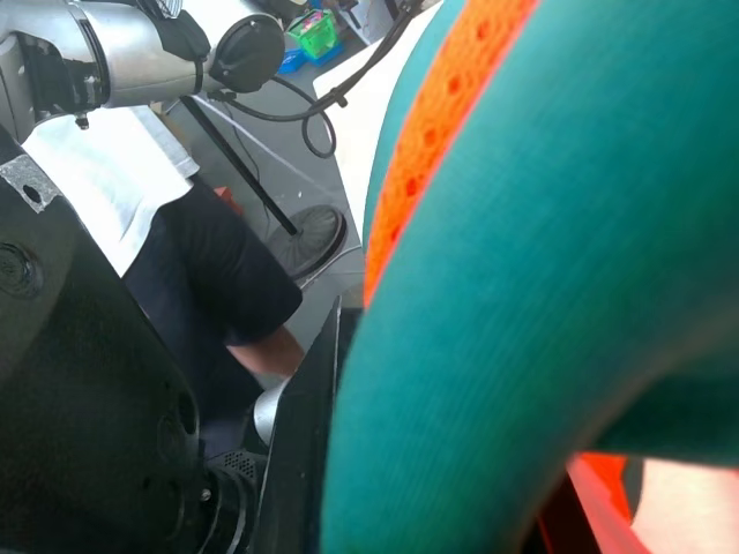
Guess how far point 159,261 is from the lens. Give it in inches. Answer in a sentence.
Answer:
In camera coordinates, point 159,261 has a depth of 23.5 inches.
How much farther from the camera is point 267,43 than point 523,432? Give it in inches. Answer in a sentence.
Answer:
Relative to the camera, point 267,43 is deeper than point 523,432 by 11.7 inches.
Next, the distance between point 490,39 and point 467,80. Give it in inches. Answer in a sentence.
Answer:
The direct distance between point 490,39 and point 467,80 works out to 0.2 inches.
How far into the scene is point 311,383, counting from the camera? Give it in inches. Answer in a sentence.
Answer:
From where the picture was taken, point 311,383 is about 2.8 inches away.
